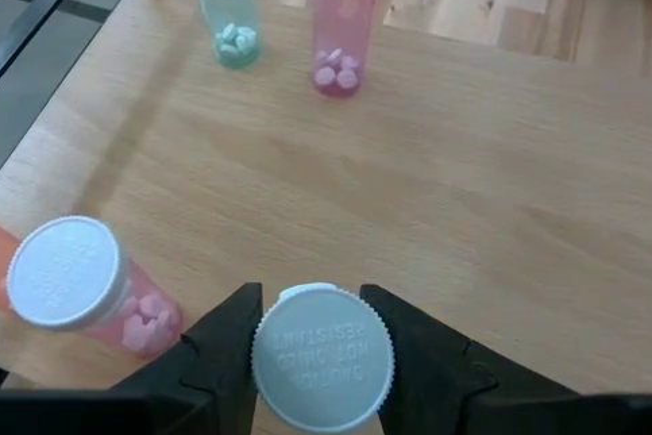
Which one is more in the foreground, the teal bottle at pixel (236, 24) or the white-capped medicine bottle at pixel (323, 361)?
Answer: the white-capped medicine bottle
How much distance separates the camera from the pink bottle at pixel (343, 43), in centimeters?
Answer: 16.7 centimeters
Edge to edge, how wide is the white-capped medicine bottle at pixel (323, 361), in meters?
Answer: 0.026 meters
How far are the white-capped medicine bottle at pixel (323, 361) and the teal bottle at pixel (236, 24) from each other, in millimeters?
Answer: 157 millimeters
